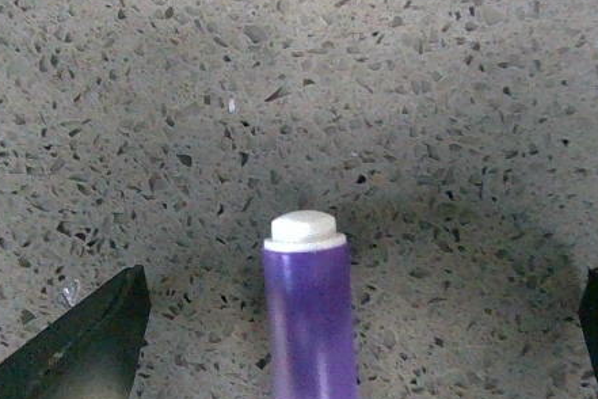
How far do the arm's fingertips sit from the purple pen located at <305, 255>? Use a full sentence. Measured from the fingertips, the purple pen located at <305, 255> is 0.016 m away.
